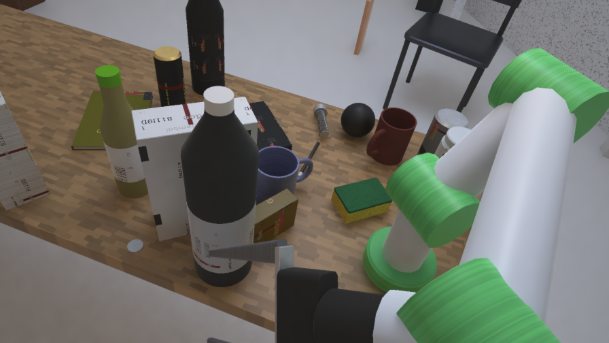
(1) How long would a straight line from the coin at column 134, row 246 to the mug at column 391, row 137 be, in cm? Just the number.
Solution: 49.8
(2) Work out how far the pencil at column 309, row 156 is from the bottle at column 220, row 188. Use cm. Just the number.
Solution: 38.5
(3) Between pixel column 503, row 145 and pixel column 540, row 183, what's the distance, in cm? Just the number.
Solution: 7.2
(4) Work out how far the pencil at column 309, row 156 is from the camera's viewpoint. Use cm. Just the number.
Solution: 79.7
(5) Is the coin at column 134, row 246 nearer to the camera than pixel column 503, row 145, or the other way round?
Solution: pixel column 503, row 145
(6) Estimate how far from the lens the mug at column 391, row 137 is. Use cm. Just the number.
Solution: 76.9
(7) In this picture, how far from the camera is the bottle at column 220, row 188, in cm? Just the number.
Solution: 42.9
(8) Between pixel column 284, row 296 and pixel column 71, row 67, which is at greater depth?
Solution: pixel column 71, row 67
